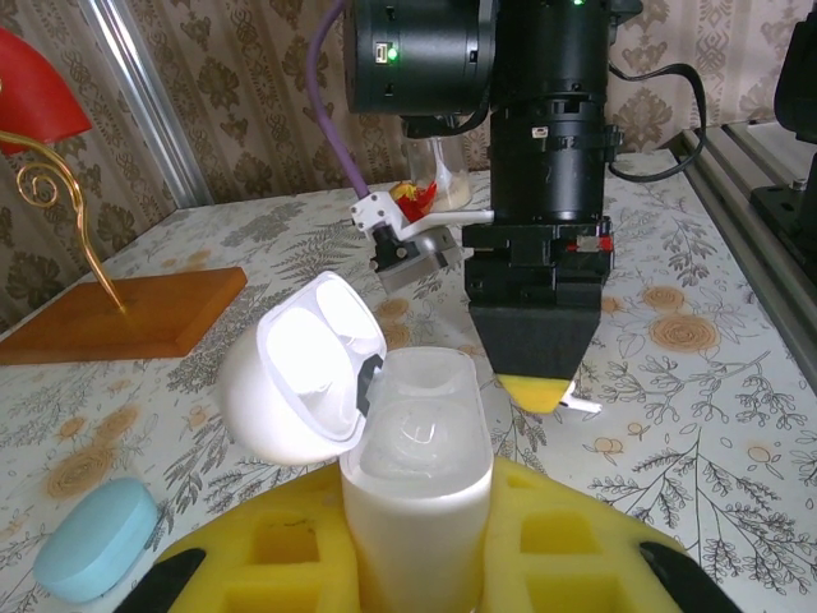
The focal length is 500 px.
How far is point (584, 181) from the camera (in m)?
0.228
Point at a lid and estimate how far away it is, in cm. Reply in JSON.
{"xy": [296, 376], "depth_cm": 7.7}
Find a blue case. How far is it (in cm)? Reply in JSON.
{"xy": [100, 539], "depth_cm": 24.3}
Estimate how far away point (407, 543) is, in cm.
6.8
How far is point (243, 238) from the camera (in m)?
0.618
